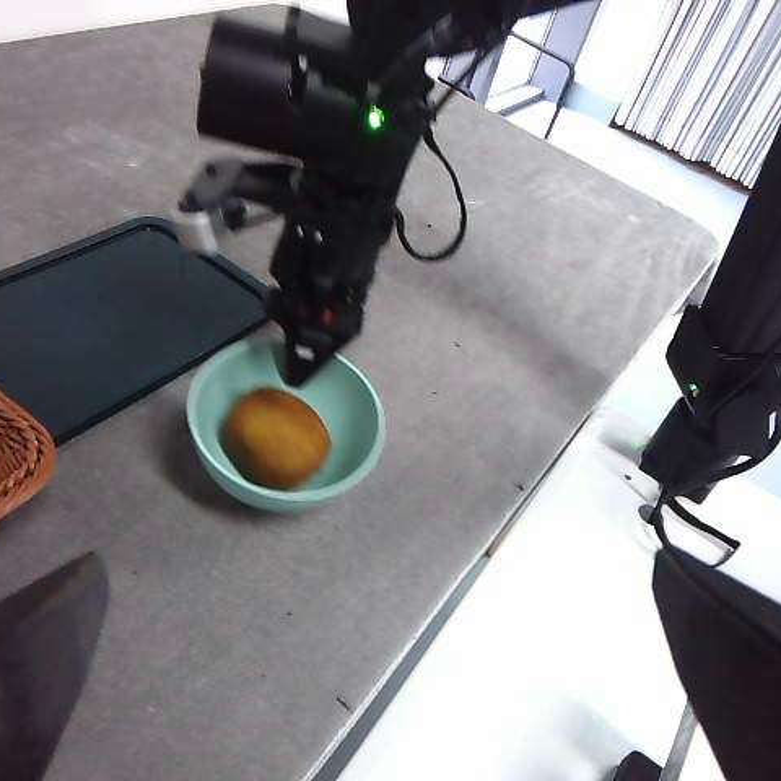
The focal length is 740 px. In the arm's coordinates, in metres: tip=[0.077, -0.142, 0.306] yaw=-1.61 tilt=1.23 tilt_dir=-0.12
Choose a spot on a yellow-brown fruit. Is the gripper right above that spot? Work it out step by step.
Yellow-brown fruit: pixel (277, 436)
Going straight down, the gripper lands: below the picture
Offset right in the picture ≈ -0.017 m
Offset up in the picture ≈ 0.263 m
Picture right, in the arm's axes = (cos(yaw), sin(yaw)) = (cos(-1.61), sin(-1.61)) = (-0.039, -0.999)
Picture up, in the arm's axes = (-sin(yaw), cos(yaw)) = (0.999, -0.039)
Move = offset right × picture right + offset up × picture up = -0.017 × (-0.039, -0.999) + 0.263 × (0.999, -0.039) = (0.263, 0.007) m
Goal = tip + move = (0.077, -0.142) + (0.263, 0.007) = (0.340, -0.135) m
Length of the move = √(0.263² + 0.007²) = 0.263 m
Lined up (within 0.02 m)? 0.263 ≥ 0.02, so no
